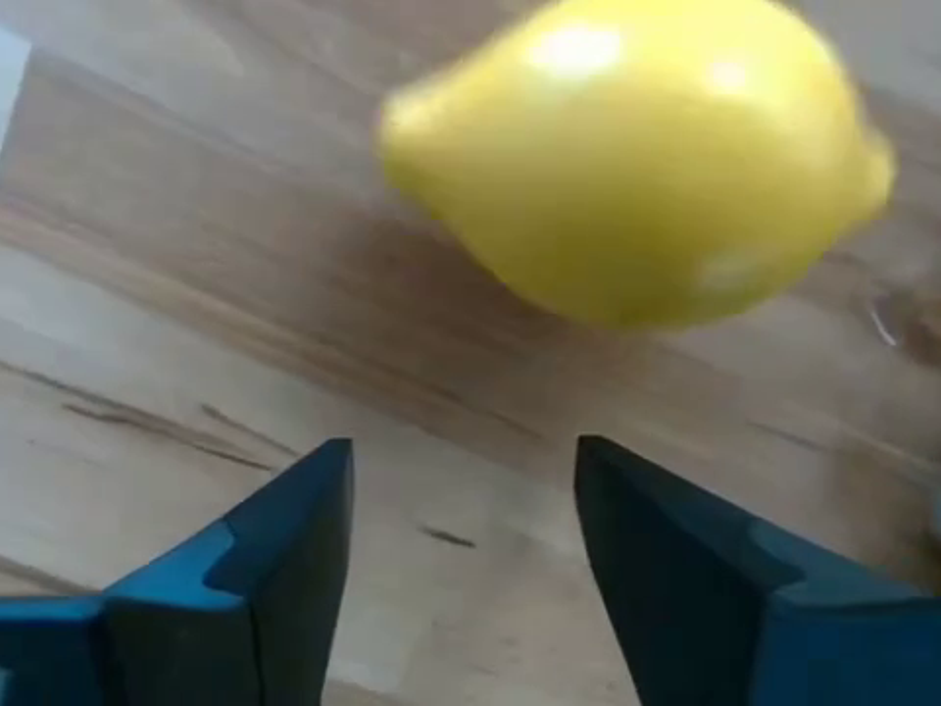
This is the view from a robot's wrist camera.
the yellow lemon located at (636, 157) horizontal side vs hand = right
